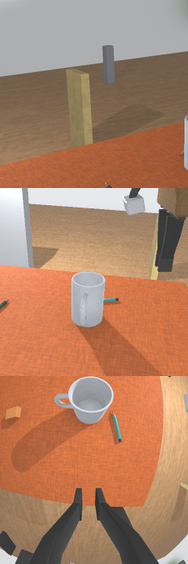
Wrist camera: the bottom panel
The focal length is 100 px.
### camera to the block at (13, 413) distance pls
approx. 17.0 centimetres

### Between the spot at (95, 519) and the pen at (117, 427), what's closest to the camera?
the pen at (117, 427)

### What's farther from the viewpoint: the spot at (66, 562) or the mug at (88, 398)?
the spot at (66, 562)

### Judge whether the spot at (151, 545) lies more than 400 centimetres away from the camera. (yes/no)
no

